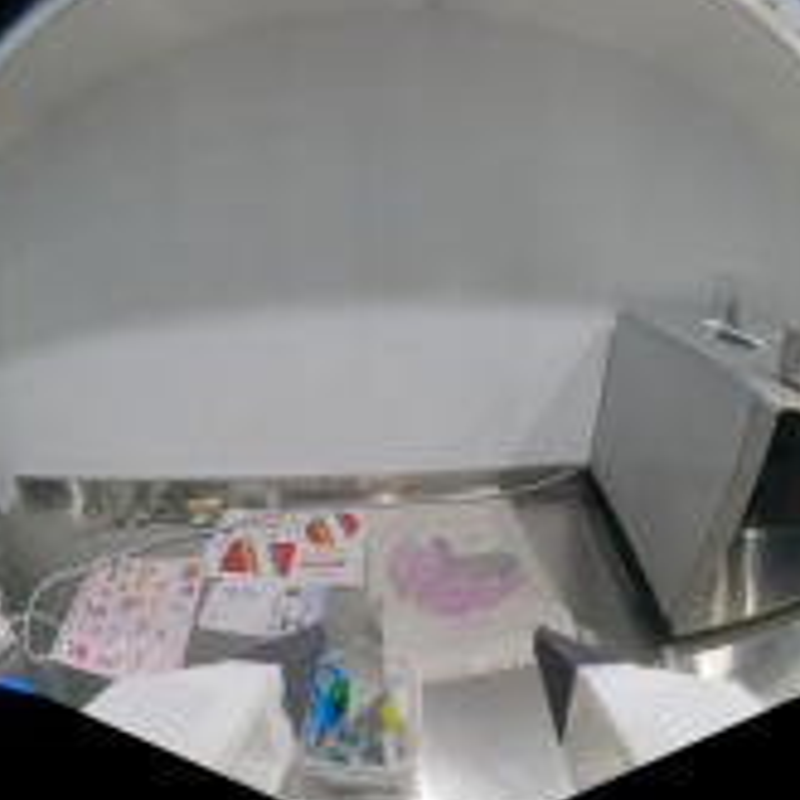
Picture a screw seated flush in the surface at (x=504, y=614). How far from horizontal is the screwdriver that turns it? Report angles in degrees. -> 89
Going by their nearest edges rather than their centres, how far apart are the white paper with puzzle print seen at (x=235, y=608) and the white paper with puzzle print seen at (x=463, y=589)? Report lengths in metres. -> 0.056
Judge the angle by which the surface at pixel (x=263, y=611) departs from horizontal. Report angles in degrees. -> 1
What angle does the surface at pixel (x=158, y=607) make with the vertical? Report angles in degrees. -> 90
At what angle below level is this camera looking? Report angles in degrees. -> 22
